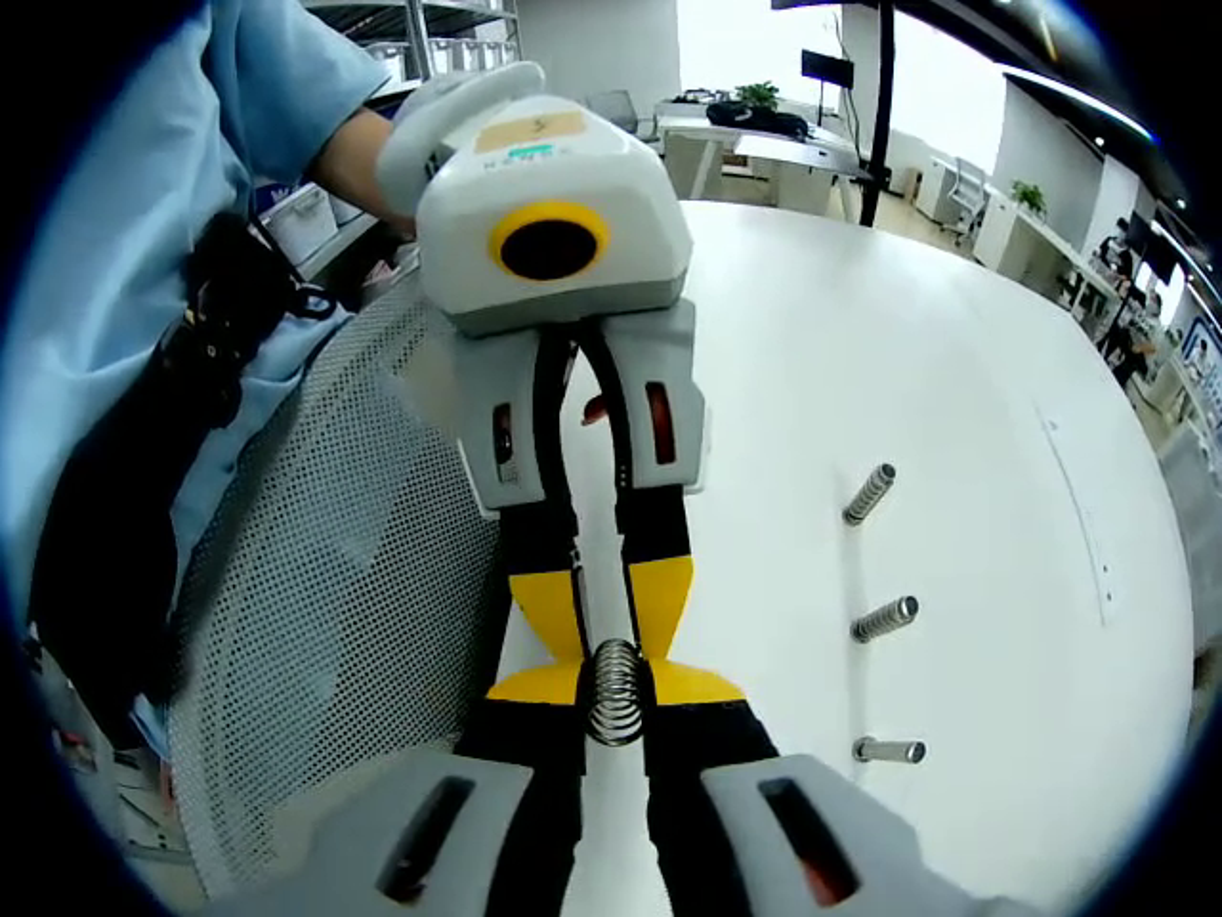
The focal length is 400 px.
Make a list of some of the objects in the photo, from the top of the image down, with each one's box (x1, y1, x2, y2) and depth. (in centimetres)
1. white desk: [657, 115, 861, 214]; 188.3 cm
2. metal bolt: [853, 736, 926, 764]; 15.6 cm

